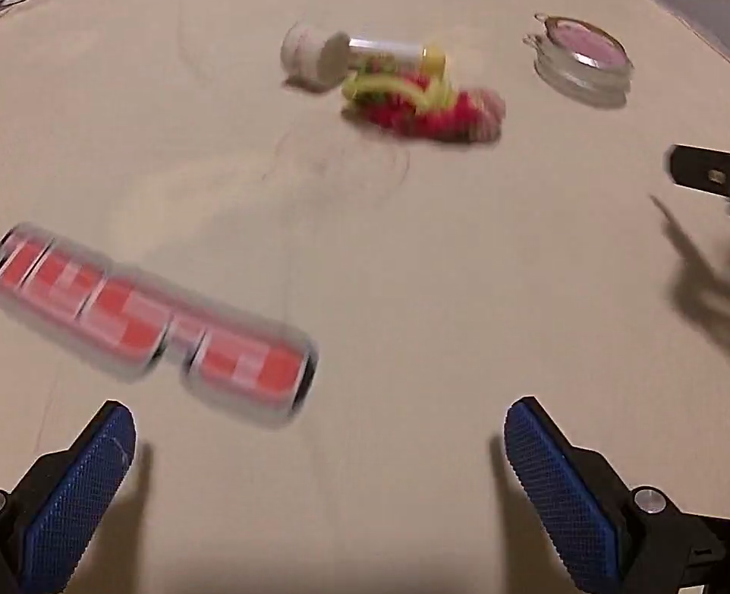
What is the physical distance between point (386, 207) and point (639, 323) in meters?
0.11

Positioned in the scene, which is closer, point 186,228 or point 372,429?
point 372,429

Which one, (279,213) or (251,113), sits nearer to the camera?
(279,213)

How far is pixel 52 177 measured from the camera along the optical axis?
183mm

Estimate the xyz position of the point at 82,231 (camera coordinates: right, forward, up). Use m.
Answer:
(-0.116, 0.166, 0.026)

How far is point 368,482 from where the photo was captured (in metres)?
0.12

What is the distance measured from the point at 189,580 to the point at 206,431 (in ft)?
0.15

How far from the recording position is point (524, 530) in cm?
11.9

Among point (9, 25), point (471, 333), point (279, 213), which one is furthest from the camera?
point (9, 25)

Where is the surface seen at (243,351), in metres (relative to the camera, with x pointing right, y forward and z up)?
(-0.038, 0.145, -0.018)

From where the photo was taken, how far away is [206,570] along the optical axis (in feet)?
0.35

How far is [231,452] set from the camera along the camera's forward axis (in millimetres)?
126

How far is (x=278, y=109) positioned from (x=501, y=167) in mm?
114

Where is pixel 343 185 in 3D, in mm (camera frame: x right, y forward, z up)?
(-9, 192, 46)

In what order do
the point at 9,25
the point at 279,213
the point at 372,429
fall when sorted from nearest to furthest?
1. the point at 372,429
2. the point at 279,213
3. the point at 9,25

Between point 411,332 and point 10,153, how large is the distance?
231 mm

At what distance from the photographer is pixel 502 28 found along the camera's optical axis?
312mm

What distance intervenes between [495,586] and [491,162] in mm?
177

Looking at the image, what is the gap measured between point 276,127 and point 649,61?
1.131 feet

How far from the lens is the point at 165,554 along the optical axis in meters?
0.11

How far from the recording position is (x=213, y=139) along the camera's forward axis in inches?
8.02

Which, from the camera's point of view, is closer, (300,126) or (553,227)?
(553,227)

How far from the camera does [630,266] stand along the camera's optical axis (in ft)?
0.59
